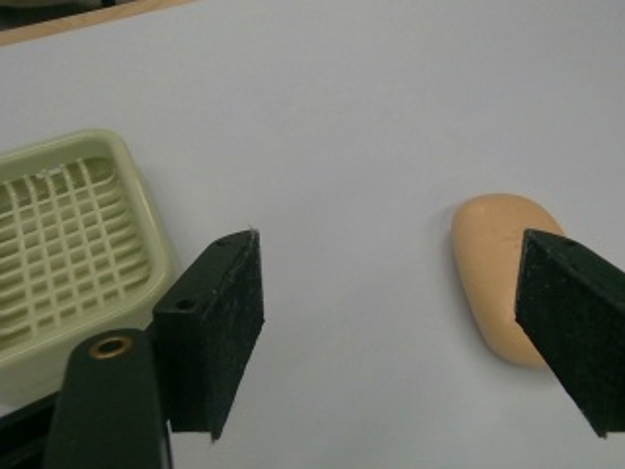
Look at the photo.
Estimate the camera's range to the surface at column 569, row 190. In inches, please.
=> ~10 in
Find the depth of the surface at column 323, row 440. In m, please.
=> ~0.17 m
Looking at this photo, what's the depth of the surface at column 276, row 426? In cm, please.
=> ~17 cm
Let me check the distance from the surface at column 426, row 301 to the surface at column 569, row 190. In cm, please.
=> ~12 cm
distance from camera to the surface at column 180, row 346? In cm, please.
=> ~7 cm
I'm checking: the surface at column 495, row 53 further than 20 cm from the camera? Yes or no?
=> Yes
